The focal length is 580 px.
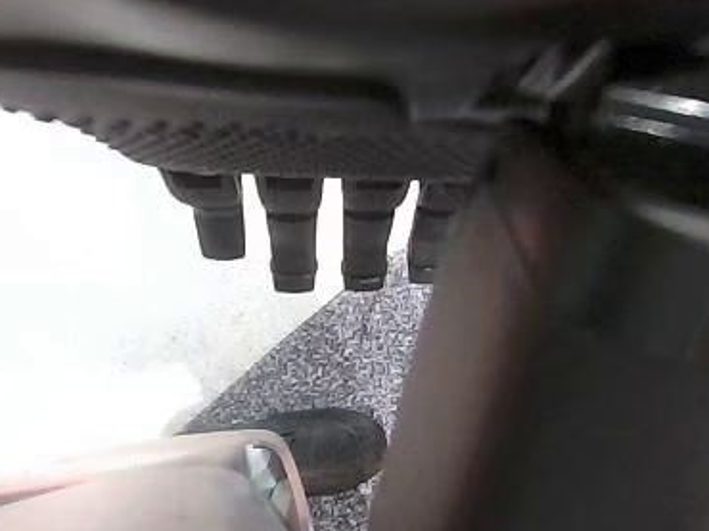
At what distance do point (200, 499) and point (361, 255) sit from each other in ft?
0.342

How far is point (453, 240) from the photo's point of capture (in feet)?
0.293

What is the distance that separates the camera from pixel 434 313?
93mm

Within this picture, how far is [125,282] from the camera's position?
1.632 feet

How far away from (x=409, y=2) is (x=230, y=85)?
0.020 m

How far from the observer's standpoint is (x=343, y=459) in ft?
1.536

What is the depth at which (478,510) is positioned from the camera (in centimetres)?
6.3

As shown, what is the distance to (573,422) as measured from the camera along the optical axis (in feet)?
0.232

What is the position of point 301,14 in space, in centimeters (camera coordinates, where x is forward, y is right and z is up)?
(5.6, -0.5, 2.3)

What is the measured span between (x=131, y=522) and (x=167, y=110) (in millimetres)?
76

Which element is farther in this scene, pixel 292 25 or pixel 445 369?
pixel 445 369

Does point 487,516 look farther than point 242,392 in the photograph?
No

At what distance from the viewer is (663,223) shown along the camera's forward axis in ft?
0.199

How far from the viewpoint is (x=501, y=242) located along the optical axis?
7.3cm

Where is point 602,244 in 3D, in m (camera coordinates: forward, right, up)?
(0.063, 0.026, 0.002)

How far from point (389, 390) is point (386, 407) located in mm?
16

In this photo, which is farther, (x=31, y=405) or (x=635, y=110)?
(x=31, y=405)

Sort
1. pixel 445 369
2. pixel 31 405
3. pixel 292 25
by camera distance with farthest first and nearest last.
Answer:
pixel 31 405 → pixel 445 369 → pixel 292 25

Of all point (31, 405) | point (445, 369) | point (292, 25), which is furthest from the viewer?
point (31, 405)

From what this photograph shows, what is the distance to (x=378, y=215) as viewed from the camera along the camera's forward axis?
13.5cm

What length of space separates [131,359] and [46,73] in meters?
0.456

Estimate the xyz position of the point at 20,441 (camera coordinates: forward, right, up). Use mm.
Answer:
(461, -282, -148)

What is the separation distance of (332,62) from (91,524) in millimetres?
96
